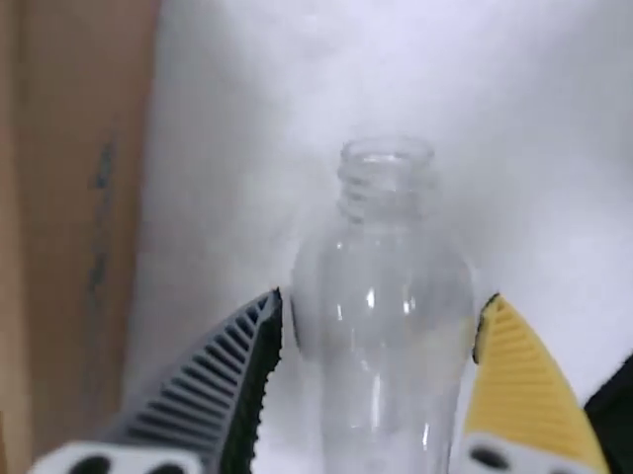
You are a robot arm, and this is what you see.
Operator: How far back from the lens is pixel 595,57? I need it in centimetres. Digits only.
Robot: 10.8
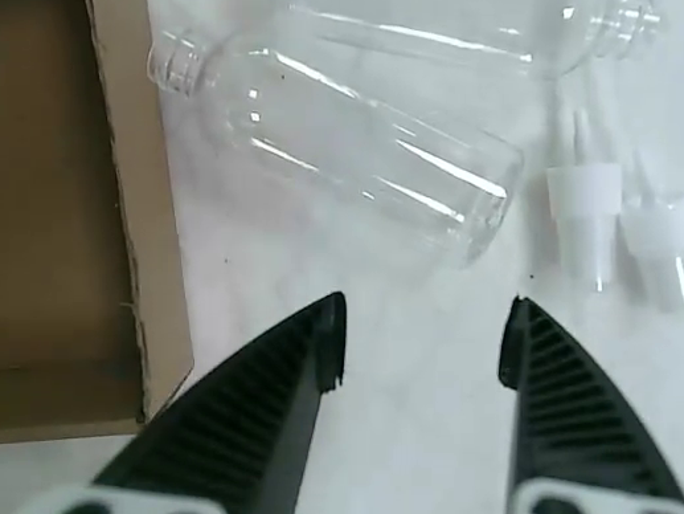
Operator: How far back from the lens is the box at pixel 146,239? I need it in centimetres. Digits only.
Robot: 17.6
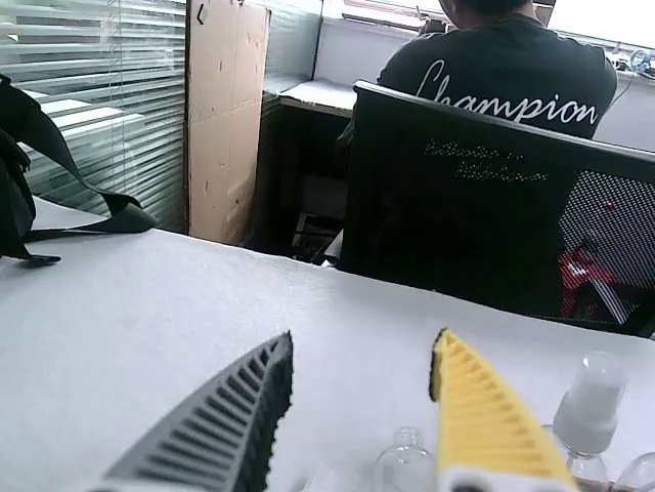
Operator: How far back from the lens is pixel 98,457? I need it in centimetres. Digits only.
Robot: 24.7
